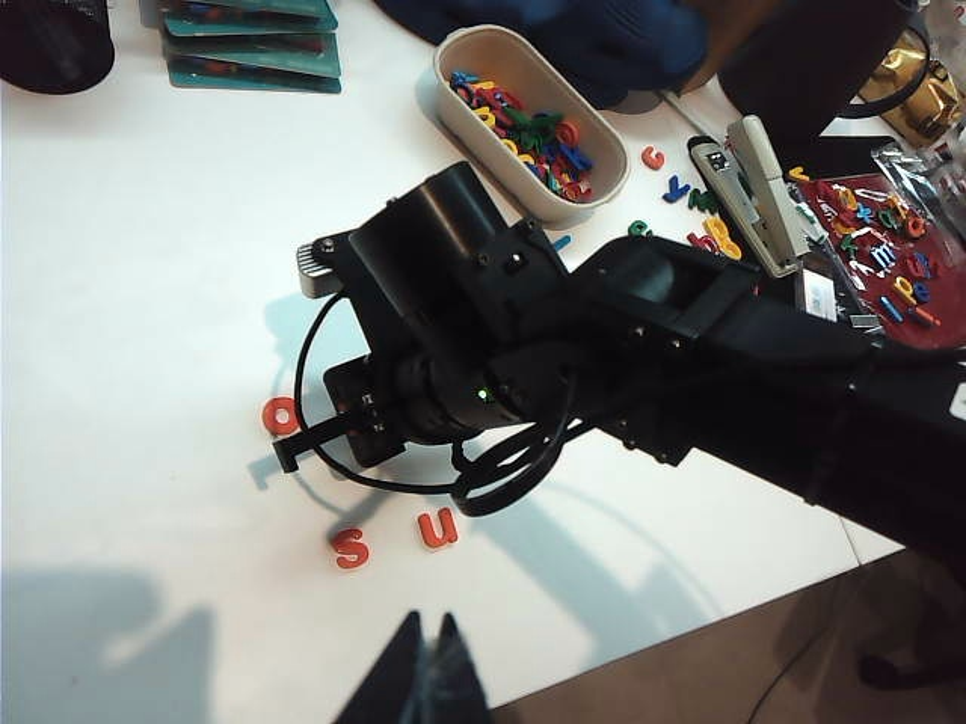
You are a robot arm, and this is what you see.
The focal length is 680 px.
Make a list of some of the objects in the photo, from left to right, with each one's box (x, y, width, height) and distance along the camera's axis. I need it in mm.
- black mesh cup: [0, 0, 115, 94], 454 mm
- teal plastic packet: [165, 33, 176, 45], 559 mm
- teal plastic packet: [168, 56, 173, 38], 518 mm
- red letter: [331, 528, 39, 41], 425 mm
- red letter: [418, 507, 41, 42], 445 mm
- beige plastic container: [433, 24, 196, 199], 613 mm
- gray stapler: [690, 115, 119, 163], 681 mm

